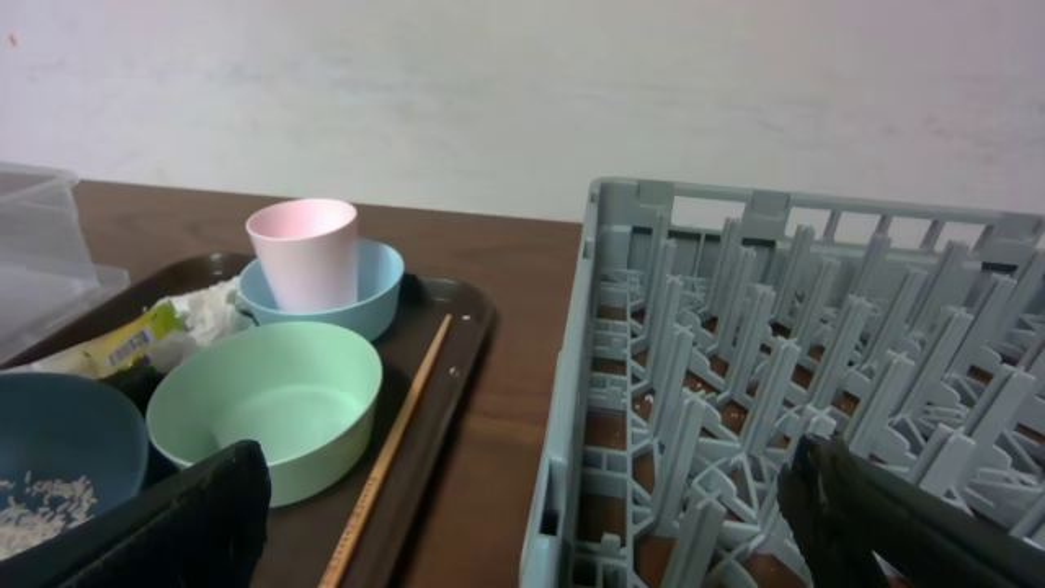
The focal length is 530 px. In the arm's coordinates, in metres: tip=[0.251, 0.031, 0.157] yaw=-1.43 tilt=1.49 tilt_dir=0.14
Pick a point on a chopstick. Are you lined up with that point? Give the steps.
Chopstick: at (361, 513)
Going straight down, the gripper lands: below the picture
Offset right in the picture ≈ -0.079 m
Offset up in the picture ≈ 0.115 m
Picture right, in the arm's axes = (cos(yaw), sin(yaw)) = (cos(-1.43), sin(-1.43)) = (0.140, -0.990)
Picture up, in the arm's axes = (-sin(yaw), cos(yaw)) = (0.990, 0.140)
Move = offset right × picture right + offset up × picture up = -0.079 × (0.140, -0.990) + 0.115 × (0.990, 0.140) = (0.103, 0.094) m
New position = tip + move = (0.251, 0.031) + (0.103, 0.094) = (0.354, 0.125) m
Distance to move = √(0.103² + 0.094²) = 0.139 m
Lined up (within 0.02 m)? 0.139 ≥ 0.02, so no
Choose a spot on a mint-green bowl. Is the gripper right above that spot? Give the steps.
Mint-green bowl: at (278, 386)
Going straight down, the gripper lands: below the picture
Offset right in the picture ≈ -0.153 m
Offset up in the picture ≈ 0.201 m
Picture right, in the arm's axes = (cos(yaw), sin(yaw)) = (cos(-1.43), sin(-1.43)) = (0.140, -0.990)
Picture up, in the arm's axes = (-sin(yaw), cos(yaw)) = (0.990, 0.140)
Move = offset right × picture right + offset up × picture up = -0.153 × (0.140, -0.990) + 0.201 × (0.990, 0.140) = (0.178, 0.180) m
New position = tip + move = (0.251, 0.031) + (0.178, 0.180) = (0.429, 0.211) m
Distance to move = √(0.178² + 0.180²) = 0.253 m
Lined up (within 0.02 m)? 0.253 ≥ 0.02, so no
